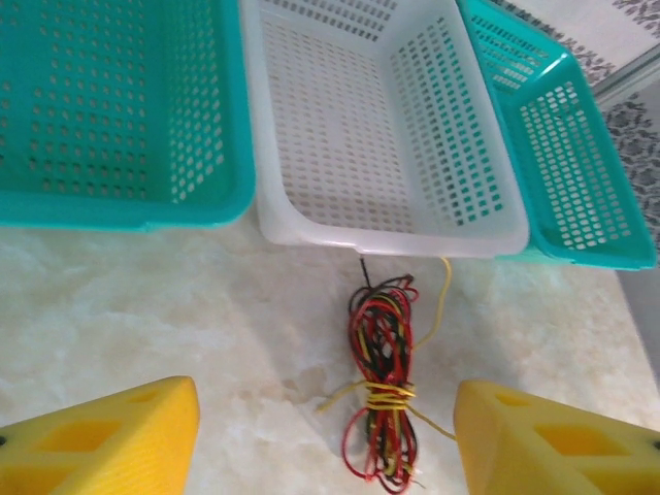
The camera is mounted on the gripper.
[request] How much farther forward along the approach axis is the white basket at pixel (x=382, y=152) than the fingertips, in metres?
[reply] 0.394 metres
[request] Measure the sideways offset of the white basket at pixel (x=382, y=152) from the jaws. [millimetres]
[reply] right by 63 millimetres
